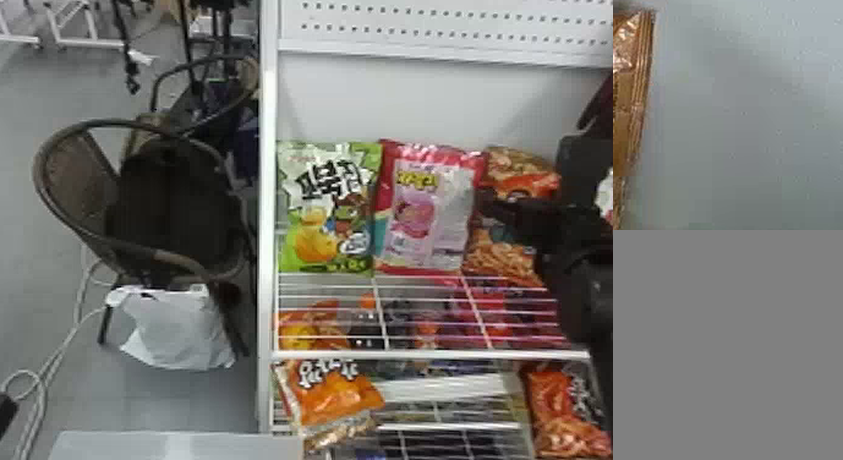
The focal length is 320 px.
**Question:** Estimate the distance from the camera to the point at column 788, row 73.
**Answer:** about 6.0 in

**Question:** The point at column 676, row 87: less than 10 in from camera? (yes/no)
**Answer:** yes

**Question:** Tell me how far into the scene the point at column 789, row 131 sits, measured from the camera.
**Answer:** about 6.3 in

